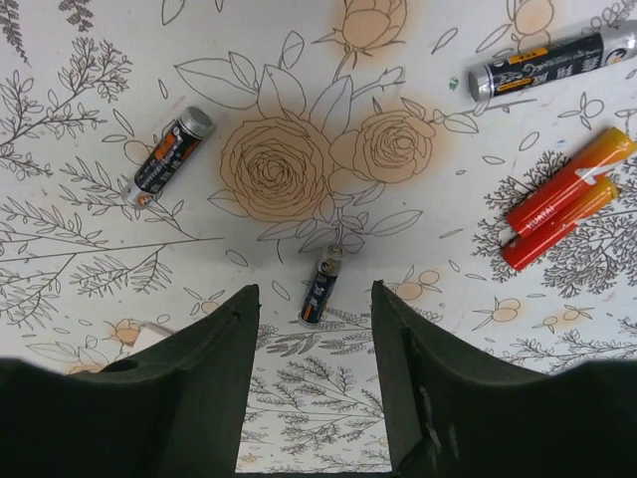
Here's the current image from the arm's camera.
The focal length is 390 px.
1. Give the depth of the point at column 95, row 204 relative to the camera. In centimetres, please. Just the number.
14.7
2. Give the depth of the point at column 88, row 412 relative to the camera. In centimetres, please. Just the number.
4.5
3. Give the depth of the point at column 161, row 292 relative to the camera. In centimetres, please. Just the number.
17.4
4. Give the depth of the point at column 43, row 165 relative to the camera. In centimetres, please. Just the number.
13.8
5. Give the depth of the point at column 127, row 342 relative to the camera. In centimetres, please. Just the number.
19.5
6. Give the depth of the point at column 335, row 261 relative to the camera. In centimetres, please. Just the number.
15.2
